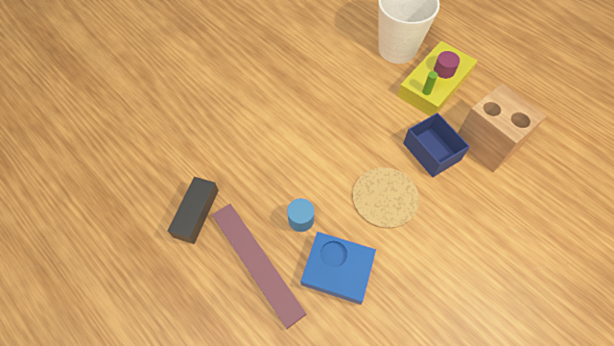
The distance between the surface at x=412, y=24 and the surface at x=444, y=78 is 92 mm.
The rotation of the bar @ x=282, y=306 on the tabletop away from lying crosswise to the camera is 54°.
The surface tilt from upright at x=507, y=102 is 90°.
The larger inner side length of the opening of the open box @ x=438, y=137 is 61 mm.
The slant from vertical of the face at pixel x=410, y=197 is 90°.
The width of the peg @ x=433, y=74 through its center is 13 mm.
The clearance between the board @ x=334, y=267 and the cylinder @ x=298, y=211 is 13 mm.
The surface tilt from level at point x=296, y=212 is 0°.
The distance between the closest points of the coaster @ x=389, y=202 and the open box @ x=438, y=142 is 28 mm.
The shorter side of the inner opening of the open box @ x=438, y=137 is 47 mm.
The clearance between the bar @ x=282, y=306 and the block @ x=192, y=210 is 8 mm.
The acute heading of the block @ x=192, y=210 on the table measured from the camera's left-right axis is 73°.
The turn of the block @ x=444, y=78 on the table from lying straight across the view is 50°.
